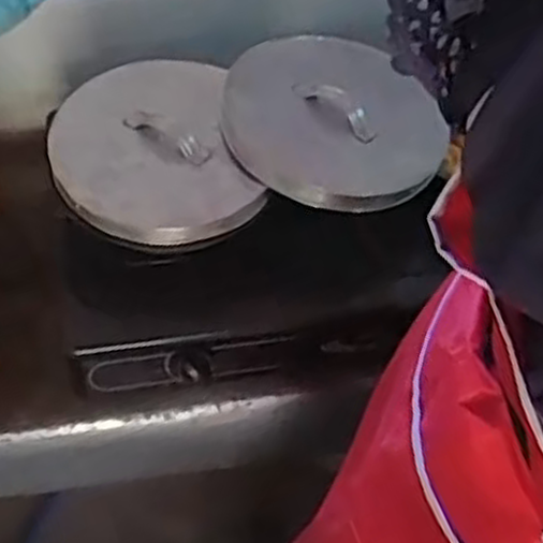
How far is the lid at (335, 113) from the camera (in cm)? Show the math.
Opposite edges: (221, 131), (449, 131)
Actual span ≈ 25.1 cm
Apparent span = 449 − 221 = 228 px
Focal length ≈ 850 px
Depth = focal length × actual span / apparent span = 850 × 25.1 / 228 = 93.6 cm
